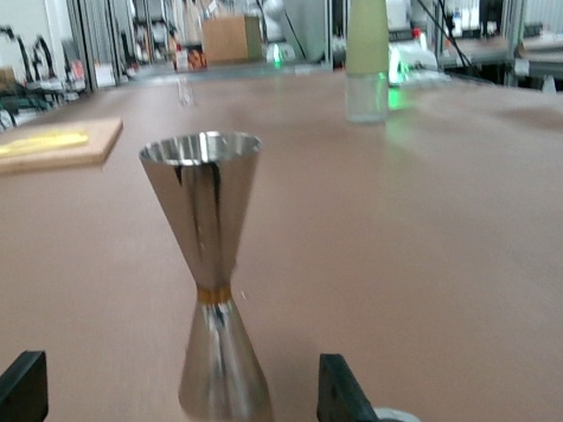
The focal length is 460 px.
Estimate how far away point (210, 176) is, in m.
0.176
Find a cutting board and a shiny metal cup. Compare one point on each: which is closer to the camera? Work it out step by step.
Cutting board: at (103, 132), depth: about 82.7 cm
Shiny metal cup: at (200, 173), depth: about 17.5 cm
Compare the depths: 17.5 < 82.7
Closer: shiny metal cup
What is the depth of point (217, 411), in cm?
19.9
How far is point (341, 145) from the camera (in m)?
0.653
